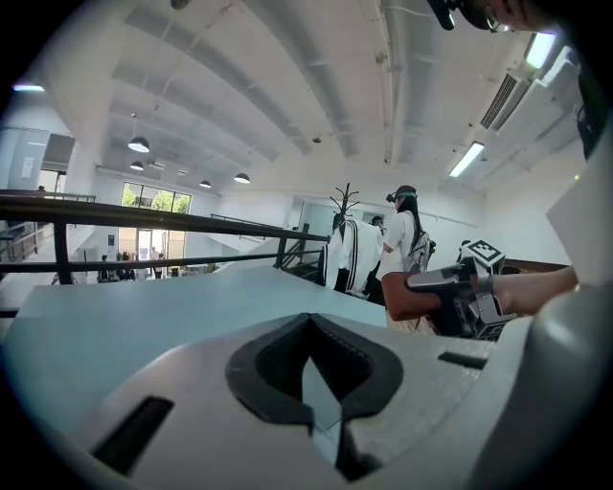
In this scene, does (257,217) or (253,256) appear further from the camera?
(257,217)

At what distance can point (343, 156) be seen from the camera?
399.8cm

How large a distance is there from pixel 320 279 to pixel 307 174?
170.68 inches

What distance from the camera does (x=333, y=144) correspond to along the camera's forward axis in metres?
3.66

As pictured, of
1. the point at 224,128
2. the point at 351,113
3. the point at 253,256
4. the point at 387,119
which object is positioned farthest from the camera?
the point at 224,128

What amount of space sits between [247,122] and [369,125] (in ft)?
10.15

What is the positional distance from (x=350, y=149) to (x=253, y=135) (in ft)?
9.68

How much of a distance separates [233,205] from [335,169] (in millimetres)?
4337

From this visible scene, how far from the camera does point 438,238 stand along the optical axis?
3133 mm

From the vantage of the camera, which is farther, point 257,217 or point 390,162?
point 257,217

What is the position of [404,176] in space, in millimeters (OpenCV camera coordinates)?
(2748, -1876, 3452)

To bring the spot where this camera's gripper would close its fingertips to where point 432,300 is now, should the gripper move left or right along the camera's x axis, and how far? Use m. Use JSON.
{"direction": "right", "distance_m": 0.183}

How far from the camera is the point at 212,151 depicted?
385.9 centimetres

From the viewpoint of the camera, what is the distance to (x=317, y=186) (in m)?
4.37

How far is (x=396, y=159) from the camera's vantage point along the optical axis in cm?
339.5

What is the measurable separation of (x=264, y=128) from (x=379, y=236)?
427.4cm

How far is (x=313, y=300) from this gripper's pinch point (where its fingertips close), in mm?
591

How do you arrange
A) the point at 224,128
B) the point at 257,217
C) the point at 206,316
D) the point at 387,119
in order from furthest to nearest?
the point at 257,217 > the point at 224,128 > the point at 387,119 > the point at 206,316

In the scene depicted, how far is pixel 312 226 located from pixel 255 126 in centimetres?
367.9

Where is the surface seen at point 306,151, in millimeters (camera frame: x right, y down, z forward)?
(-57, -2963, 4258)

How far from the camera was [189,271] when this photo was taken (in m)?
4.95

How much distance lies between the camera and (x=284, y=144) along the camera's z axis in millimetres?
4041

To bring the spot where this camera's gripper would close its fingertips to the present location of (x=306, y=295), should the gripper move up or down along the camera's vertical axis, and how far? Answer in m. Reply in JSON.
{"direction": "down", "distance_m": 0.209}

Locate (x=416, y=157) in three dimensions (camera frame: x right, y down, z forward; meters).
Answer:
(2.969, -2.338, 3.076)

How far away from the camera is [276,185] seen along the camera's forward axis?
487.7cm

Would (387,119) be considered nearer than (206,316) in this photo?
No

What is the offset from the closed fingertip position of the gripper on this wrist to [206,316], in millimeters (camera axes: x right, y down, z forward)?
(-317, 172, 250)
